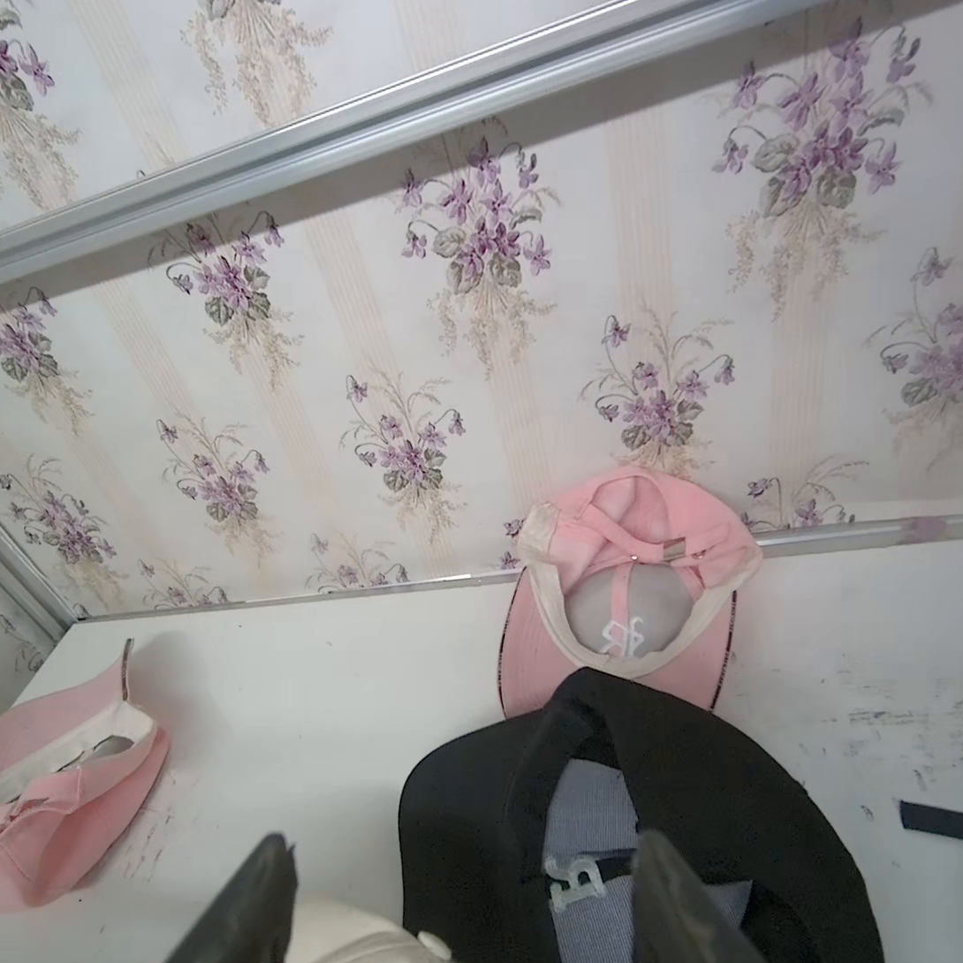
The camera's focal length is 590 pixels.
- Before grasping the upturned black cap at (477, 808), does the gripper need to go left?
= no
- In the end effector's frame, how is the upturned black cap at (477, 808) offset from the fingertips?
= right by 14 mm, down by 225 mm, forward by 197 mm
